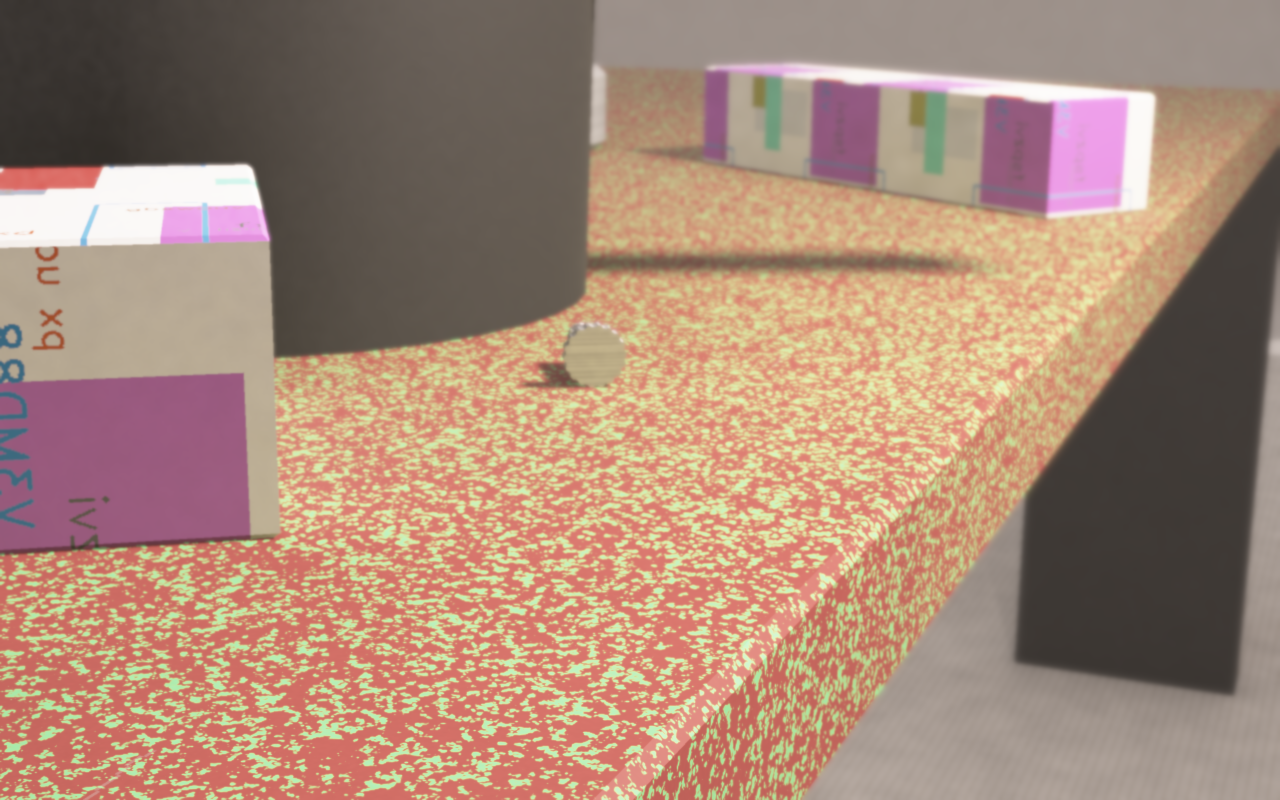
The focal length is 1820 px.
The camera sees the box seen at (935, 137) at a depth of 609 millimeters.
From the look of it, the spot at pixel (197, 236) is 240 millimeters from the camera.
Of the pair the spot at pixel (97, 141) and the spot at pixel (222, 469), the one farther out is the spot at pixel (97, 141).
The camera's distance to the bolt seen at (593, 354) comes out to 340 millimeters.
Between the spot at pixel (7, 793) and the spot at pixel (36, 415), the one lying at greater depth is the spot at pixel (36, 415).
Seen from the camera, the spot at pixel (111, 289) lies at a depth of 239 millimeters.
